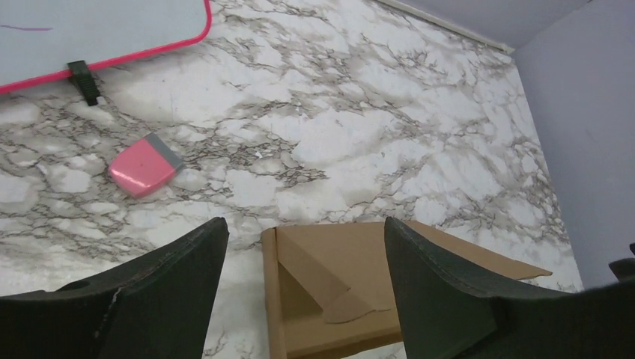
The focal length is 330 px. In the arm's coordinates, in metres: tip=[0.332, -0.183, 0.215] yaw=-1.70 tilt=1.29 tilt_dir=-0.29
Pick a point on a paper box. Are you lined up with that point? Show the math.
Paper box: pixel (337, 300)
Where the gripper would land if it went straight down: (212, 270)
Error right in the image ~ 0.054 m
Error up in the image ~ -0.031 m
Image right, in the arm's axes = (cos(yaw), sin(yaw)) = (cos(-1.70), sin(-1.70)) = (-0.129, -0.992)
Image up, in the arm's axes = (-sin(yaw), cos(yaw)) = (0.992, -0.129)
Move = error right * image right + error up * image up = 0.054 * (-0.129, -0.992) + (-0.031) * (0.992, -0.129) = (-0.038, -0.050) m
New position = tip + move = (0.332, -0.183) + (-0.038, -0.050) = (0.294, -0.233) m
Length of the move = sqrt((-0.038)**2 + (-0.050)**2) = 0.063 m
Lined up (within 0.02 m)? 0.063 >= 0.02, so no
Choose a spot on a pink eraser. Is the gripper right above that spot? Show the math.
Pink eraser: pixel (143, 167)
Where the gripper would land if it went straight down: (212, 270)
Error right in the image ~ -0.074 m
Error up in the image ~ 0.082 m
Image right, in the arm's axes = (cos(yaw), sin(yaw)) = (cos(-1.70), sin(-1.70)) = (-0.129, -0.992)
Image up, in the arm's axes = (-sin(yaw), cos(yaw)) = (0.992, -0.129)
Move = error right * image right + error up * image up = -0.074 * (-0.129, -0.992) + 0.082 * (0.992, -0.129) = (0.091, 0.063) m
New position = tip + move = (0.332, -0.183) + (0.091, 0.063) = (0.423, -0.120) m
Length of the move = sqrt(0.091**2 + 0.063**2) = 0.111 m
Lined up (within 0.02 m)? 0.111 >= 0.02, so no
